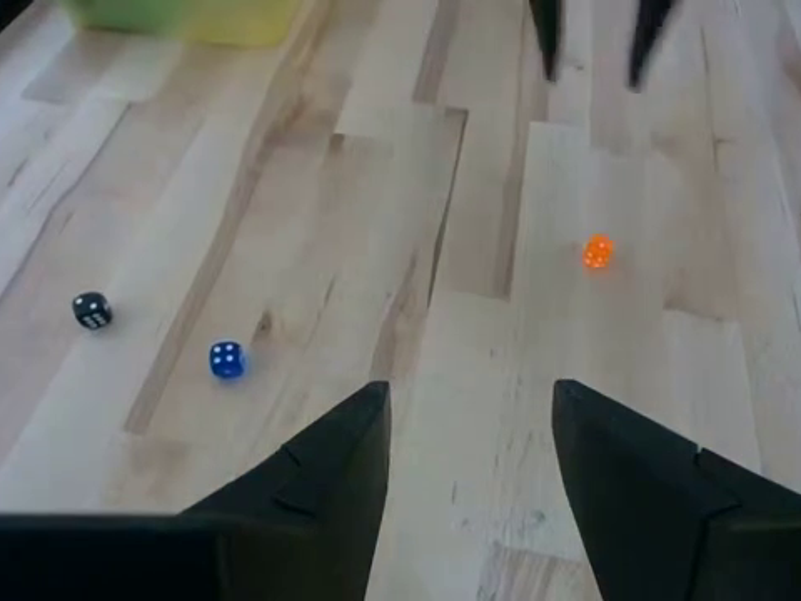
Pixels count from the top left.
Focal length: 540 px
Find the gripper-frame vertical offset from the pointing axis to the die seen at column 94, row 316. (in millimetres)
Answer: down: 43
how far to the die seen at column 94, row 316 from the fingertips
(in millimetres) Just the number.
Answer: 243
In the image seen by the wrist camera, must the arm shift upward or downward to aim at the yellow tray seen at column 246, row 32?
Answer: up
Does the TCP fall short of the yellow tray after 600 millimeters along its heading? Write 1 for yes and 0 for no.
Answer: 0
